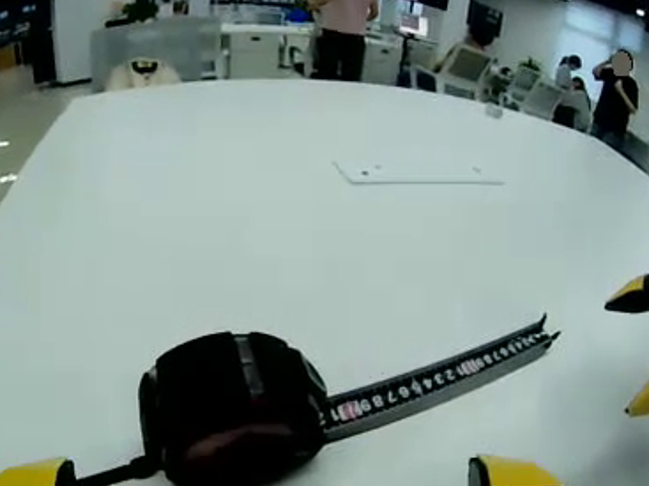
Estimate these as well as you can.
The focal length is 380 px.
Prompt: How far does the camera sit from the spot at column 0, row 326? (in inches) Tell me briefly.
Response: I'd estimate 8.3 inches.

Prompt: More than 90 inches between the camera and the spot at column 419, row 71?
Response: yep

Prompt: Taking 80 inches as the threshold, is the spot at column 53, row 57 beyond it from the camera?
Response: yep

